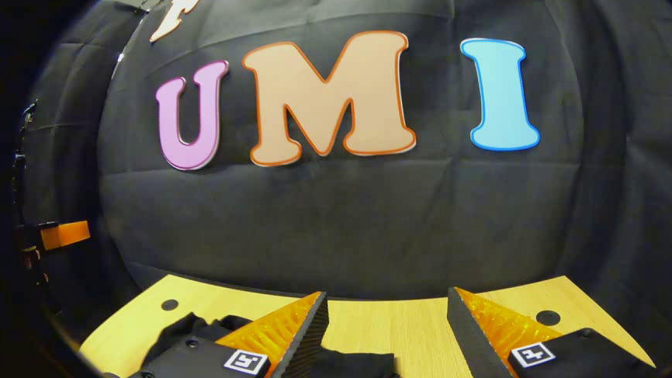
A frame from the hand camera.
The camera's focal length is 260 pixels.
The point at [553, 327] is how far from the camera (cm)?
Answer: 28.1 centimetres
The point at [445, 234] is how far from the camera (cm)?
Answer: 48.3 centimetres
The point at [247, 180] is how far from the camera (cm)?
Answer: 55.3 centimetres
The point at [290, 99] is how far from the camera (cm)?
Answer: 50.8 centimetres
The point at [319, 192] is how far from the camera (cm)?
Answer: 52.3 centimetres
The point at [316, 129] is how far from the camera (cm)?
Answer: 50.6 centimetres
